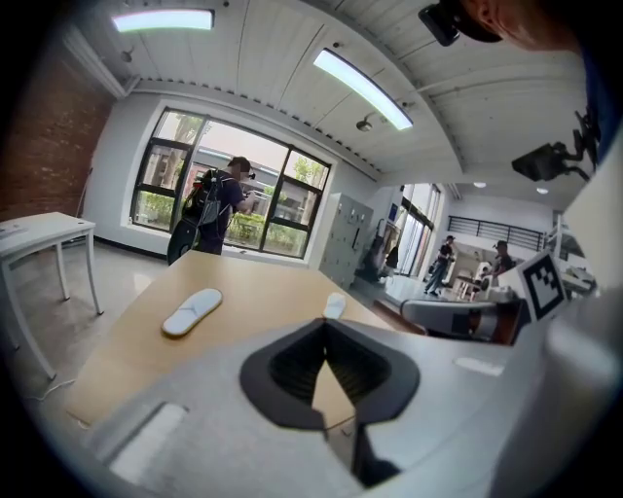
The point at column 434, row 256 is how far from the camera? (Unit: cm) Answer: about 456.8 cm
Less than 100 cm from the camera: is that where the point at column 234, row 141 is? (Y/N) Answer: N
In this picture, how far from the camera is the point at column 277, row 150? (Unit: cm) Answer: about 228.8 cm
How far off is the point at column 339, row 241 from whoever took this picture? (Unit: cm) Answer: about 244.6 cm
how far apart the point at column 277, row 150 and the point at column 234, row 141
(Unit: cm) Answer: about 77.4 cm
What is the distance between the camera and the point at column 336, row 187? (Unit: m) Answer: about 2.662 m
